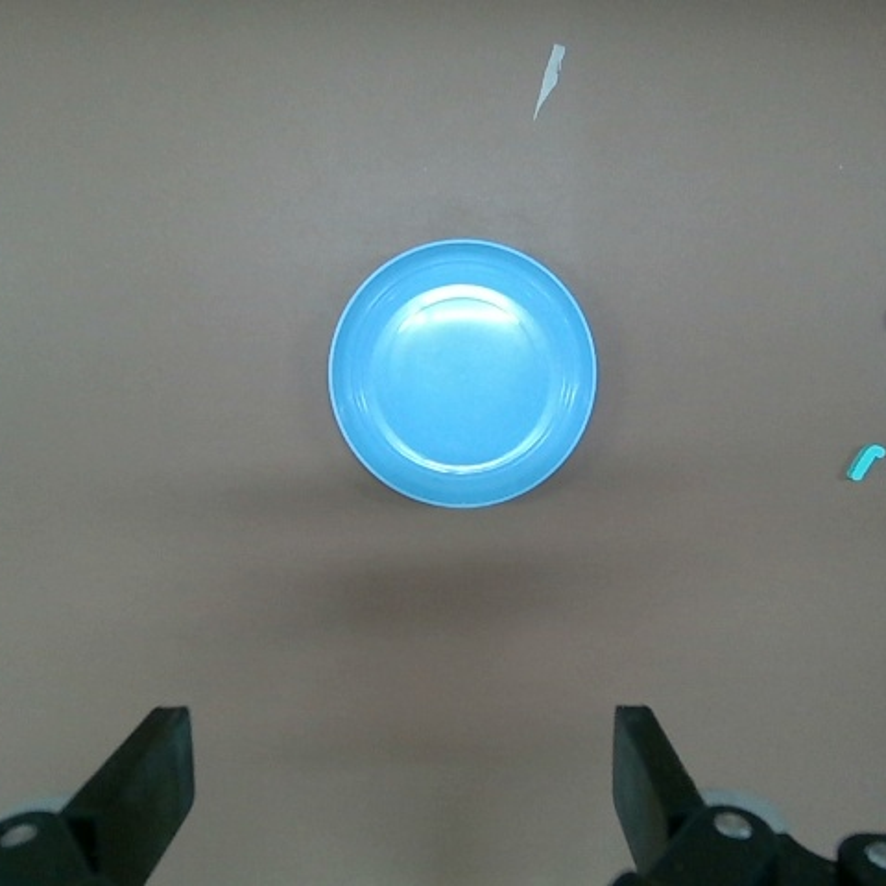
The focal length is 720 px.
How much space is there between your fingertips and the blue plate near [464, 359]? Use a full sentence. Distance from the claw tips to the blue plate is estimated at 40.2 centimeters.
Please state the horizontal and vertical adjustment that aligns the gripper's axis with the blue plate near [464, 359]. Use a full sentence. The in-plane displacement from the gripper axis to the blue plate near [464, 359] amounts to 2.0 centimeters right and 9.8 centimeters up.
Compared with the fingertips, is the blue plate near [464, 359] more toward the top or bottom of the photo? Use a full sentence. The blue plate near [464, 359] is closer to the top edge than the fingertips.
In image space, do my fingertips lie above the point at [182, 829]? Yes.
